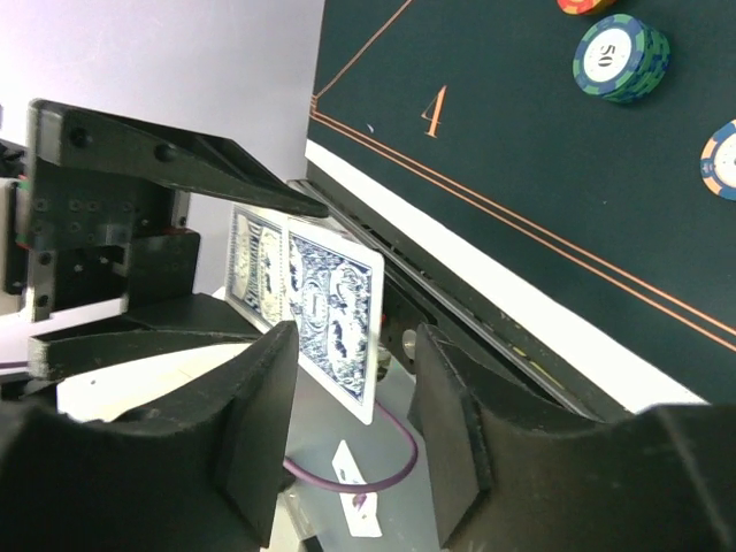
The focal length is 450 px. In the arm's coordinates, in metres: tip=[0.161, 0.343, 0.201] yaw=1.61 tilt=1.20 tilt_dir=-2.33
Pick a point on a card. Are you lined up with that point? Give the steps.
Card: pixel (259, 246)
Spot straight below the gripper: (372, 329)
Gap right in the picture ≈ -0.090 m
Gap up in the picture ≈ 0.023 m
Picture right, in the arm's axes = (cos(yaw), sin(yaw)) = (cos(1.61), sin(1.61)) = (-0.039, 0.999)
Picture up, in the arm's axes = (-sin(yaw), cos(yaw)) = (-0.999, -0.039)
Move = gap right × picture right + gap up × picture up = -0.090 × (-0.039, 0.999) + 0.023 × (-0.999, -0.039) = (-0.019, -0.091) m
Goal = tip + move = (0.161, 0.343) + (-0.019, -0.091) = (0.142, 0.252) m
Distance to move = √((-0.019)² + (-0.091)²) = 0.093 m
Lined up (within 0.02 m)? 0.093 ≥ 0.02, so no
